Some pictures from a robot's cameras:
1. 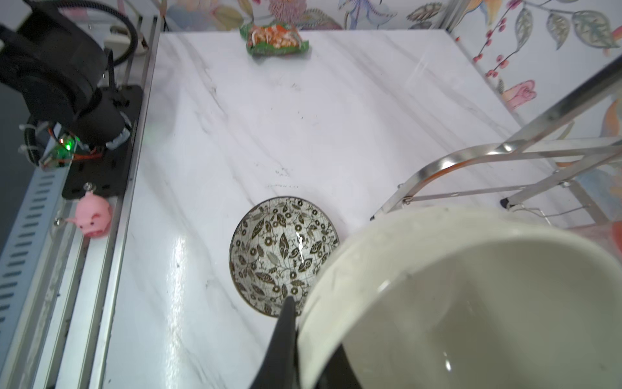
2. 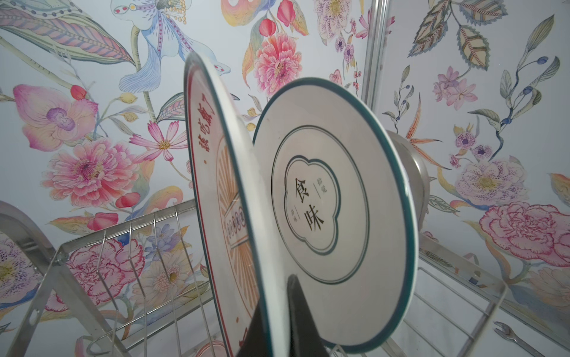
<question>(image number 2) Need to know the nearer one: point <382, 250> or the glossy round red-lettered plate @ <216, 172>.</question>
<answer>Measured from the camera, the closer of point <382, 250> and the glossy round red-lettered plate @ <216, 172> is point <382, 250>.</answer>
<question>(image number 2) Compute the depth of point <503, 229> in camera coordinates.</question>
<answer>The depth of point <503, 229> is 46.7 cm.</answer>
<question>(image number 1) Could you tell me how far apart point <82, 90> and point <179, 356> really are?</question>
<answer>In the real scene, point <82, 90> and point <179, 356> are separated by 28.4 cm, point to point.</answer>
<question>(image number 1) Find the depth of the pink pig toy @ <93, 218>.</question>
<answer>The camera is separated from the pink pig toy @ <93, 218> by 26.1 cm.</answer>
